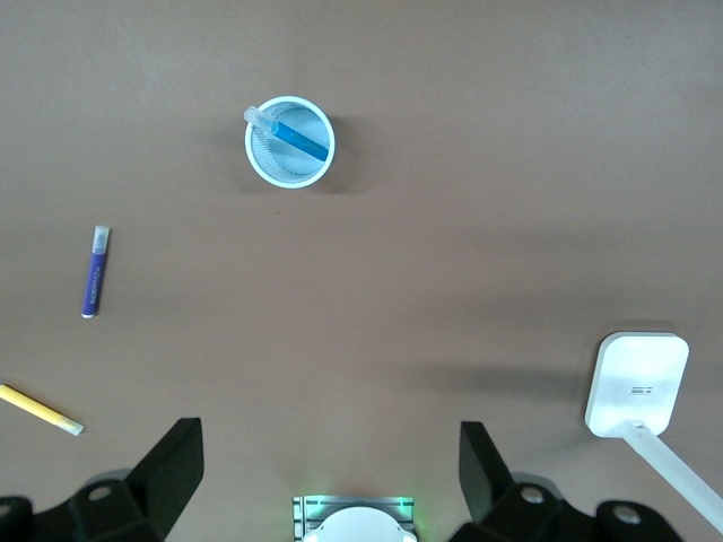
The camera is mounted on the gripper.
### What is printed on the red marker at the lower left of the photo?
The marker at the lower left is yellow rather than red, and no printing can be seen on it.

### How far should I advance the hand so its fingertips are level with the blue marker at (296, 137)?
32.5 centimetres

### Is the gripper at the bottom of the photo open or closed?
The gripper is open, with its two black fingers spread well apart.

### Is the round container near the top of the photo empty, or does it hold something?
The container is not empty, as it holds a marker.

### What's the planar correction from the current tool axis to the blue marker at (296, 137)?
left 5.8 centimetres and up 16.8 centimetres

